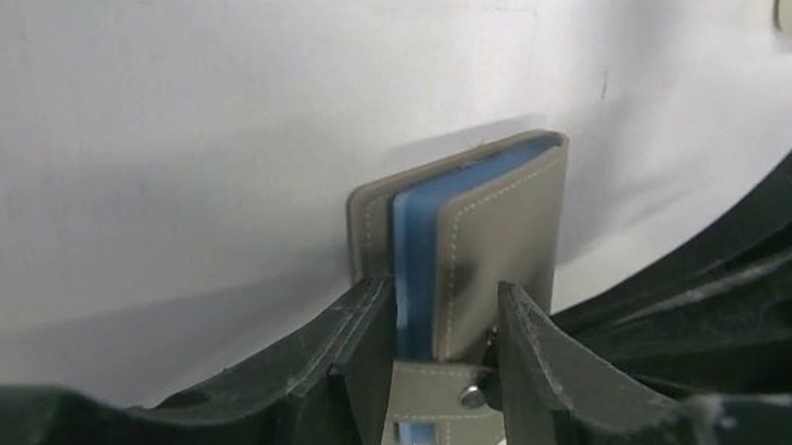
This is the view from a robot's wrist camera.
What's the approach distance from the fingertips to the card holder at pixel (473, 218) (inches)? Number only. 0.6
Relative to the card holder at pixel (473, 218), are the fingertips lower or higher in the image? lower
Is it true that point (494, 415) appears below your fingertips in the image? yes
